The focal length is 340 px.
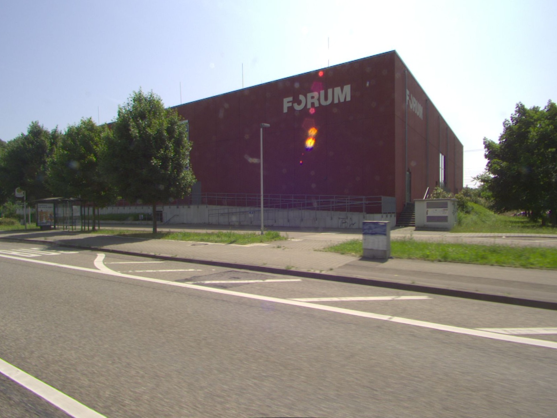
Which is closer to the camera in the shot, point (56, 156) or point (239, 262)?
point (239, 262)

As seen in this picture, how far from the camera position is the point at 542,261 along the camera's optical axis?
856cm

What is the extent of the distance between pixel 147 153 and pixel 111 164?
2.53m

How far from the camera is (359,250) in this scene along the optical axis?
37.5ft

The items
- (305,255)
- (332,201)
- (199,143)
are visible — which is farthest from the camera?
(199,143)

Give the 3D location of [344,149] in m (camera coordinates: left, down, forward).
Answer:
(-5.09, -4.43, 26.44)

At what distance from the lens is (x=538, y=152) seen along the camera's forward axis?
2149 cm

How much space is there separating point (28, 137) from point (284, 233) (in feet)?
78.2

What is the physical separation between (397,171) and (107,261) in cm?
1998

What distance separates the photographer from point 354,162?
25984 millimetres

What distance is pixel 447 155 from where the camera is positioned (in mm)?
44919

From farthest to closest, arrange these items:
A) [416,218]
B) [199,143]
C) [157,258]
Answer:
[199,143]
[416,218]
[157,258]

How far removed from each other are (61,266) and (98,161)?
16.2 metres

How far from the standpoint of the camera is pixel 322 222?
2396cm

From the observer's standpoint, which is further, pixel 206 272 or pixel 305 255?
pixel 305 255

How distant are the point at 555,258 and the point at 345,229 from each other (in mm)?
13995

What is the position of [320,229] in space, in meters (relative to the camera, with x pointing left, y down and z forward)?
(-2.80, 1.31, 22.75)

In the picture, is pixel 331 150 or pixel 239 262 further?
pixel 331 150

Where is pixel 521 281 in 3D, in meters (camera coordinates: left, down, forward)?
(-5.17, 1.49, 7.14)

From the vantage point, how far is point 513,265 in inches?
339

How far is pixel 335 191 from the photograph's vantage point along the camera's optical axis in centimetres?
2685

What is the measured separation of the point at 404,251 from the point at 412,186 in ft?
63.8

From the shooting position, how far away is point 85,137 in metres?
24.0
